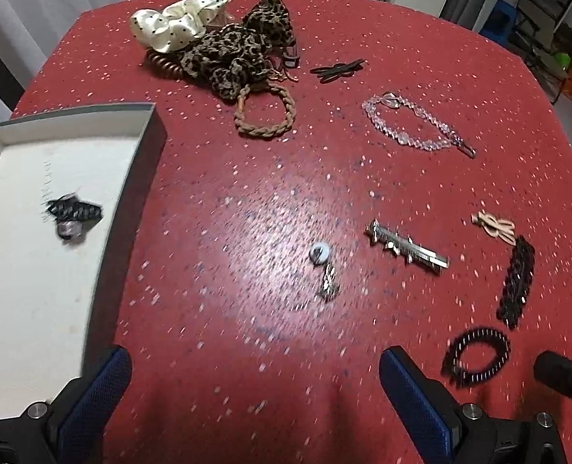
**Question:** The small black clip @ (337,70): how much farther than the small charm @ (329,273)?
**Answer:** Depth difference is 2.5 inches.

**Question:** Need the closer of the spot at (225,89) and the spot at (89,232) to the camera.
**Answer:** The spot at (89,232) is in front.

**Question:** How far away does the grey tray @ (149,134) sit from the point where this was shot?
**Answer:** 7.0 inches or so.

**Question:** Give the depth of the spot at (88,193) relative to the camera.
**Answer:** I'd say 7.3 inches.

